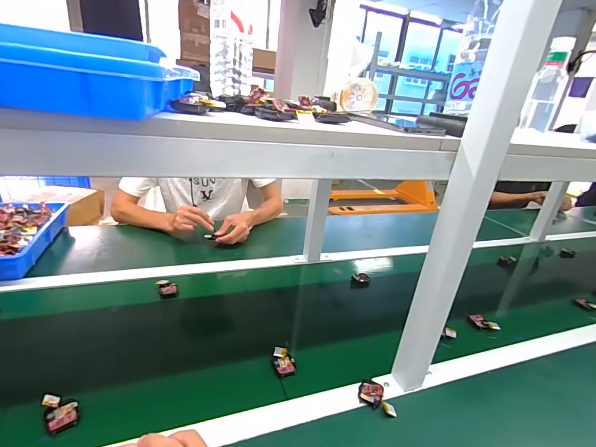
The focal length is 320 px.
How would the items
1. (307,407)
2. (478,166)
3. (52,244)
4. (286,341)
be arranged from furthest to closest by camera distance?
(286,341) > (52,244) > (307,407) > (478,166)

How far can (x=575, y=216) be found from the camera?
5.651ft

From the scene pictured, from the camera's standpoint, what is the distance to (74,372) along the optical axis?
1.40 meters

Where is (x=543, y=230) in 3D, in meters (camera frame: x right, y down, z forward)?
(0.860, 0.025, 1.123)

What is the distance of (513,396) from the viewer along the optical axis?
557mm

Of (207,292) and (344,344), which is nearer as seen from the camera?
(344,344)

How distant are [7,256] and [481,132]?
2.946 ft

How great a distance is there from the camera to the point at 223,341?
118.7 cm

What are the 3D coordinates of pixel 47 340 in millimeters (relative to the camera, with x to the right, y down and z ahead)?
(-1051, 492, 1348)

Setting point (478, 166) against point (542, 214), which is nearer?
point (478, 166)

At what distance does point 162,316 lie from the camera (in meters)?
1.18

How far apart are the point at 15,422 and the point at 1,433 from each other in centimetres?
1.5

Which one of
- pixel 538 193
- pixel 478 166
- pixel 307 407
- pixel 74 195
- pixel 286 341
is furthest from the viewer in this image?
pixel 74 195

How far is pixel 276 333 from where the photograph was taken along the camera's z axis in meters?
1.16

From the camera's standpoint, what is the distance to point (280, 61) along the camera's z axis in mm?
2595

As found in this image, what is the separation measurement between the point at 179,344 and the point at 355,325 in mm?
707

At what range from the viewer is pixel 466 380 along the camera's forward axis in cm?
58.2

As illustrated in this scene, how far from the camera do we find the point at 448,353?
26.87 inches

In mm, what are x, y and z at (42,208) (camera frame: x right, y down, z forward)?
(-723, -42, 907)

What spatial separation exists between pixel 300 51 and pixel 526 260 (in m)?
1.98

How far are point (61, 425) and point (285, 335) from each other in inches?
30.39

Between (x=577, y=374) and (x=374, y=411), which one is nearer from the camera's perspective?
(x=374, y=411)

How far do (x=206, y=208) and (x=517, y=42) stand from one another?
972 mm
